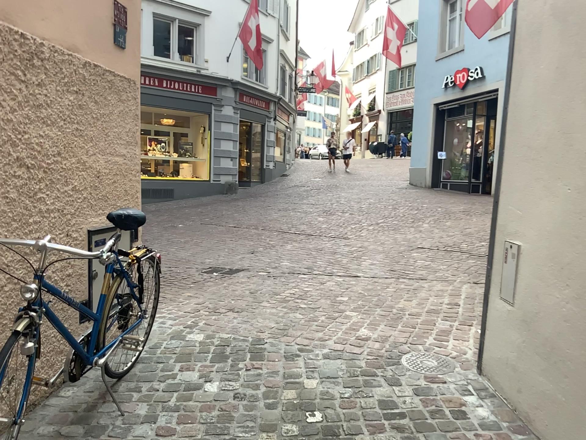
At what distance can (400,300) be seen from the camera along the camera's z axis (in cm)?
407

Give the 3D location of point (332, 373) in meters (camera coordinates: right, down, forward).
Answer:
(0.24, 0.85, 2.71)

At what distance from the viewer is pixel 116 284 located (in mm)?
2486

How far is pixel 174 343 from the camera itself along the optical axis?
311 cm

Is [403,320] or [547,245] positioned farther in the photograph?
[403,320]

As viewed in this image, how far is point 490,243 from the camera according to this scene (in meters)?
2.63

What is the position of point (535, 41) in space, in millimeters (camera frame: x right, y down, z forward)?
(1184, -855, 2344)

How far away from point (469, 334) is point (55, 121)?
2.83 meters

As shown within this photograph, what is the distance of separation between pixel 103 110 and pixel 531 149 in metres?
2.31

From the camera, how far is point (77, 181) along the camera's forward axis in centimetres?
262

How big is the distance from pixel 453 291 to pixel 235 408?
2.64 m

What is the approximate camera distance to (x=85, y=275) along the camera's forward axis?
8.74 ft

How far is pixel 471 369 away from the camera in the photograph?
108 inches

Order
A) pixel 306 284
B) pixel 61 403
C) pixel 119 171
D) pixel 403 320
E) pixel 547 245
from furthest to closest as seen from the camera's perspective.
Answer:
pixel 306 284
pixel 403 320
pixel 119 171
pixel 61 403
pixel 547 245

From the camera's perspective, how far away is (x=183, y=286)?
4.41 meters

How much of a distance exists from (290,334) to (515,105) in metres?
1.94

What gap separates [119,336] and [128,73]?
167 centimetres

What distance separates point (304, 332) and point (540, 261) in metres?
1.64

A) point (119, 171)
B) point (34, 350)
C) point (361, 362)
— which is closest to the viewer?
point (34, 350)

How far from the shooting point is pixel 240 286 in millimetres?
4465

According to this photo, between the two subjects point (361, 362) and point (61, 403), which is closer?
point (61, 403)

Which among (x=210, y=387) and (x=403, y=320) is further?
(x=403, y=320)

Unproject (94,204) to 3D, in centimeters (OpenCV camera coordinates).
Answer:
(-110, -9, 279)
